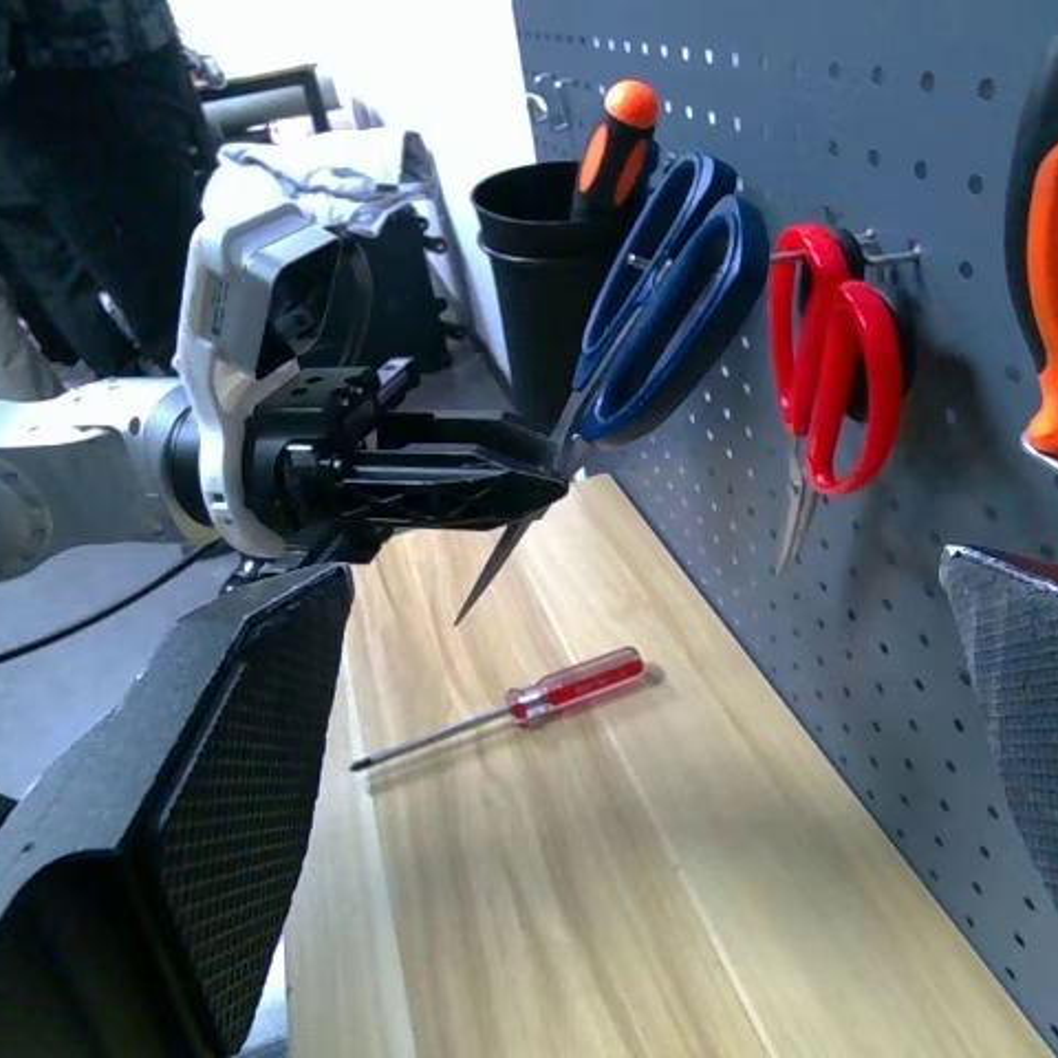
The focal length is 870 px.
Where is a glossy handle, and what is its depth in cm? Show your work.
Location: (862, 331)
Endpoints: (819, 384), (902, 396)
Apparent size = sqrt((902 - 819)^2 + (396 - 384)^2) = 84 px
Physical size ≈ 2.6 cm
Depth = focal length * physical size / apparent size = 870 * 2.6 / 84 = 26.9 cm
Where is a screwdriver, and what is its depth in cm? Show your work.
Location: (618, 153)
Endpoints: (593, 219), (644, 83)
Apparent size = sqrt((644 - 593)^2 + (219 - 83)^2) = 145 px
Physical size ≈ 5.9 cm
Depth = focal length * physical size / apparent size = 870 * 5.9 / 145 = 35.4 cm
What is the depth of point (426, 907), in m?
0.419
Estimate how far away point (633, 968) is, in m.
0.375
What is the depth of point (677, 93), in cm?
38.2
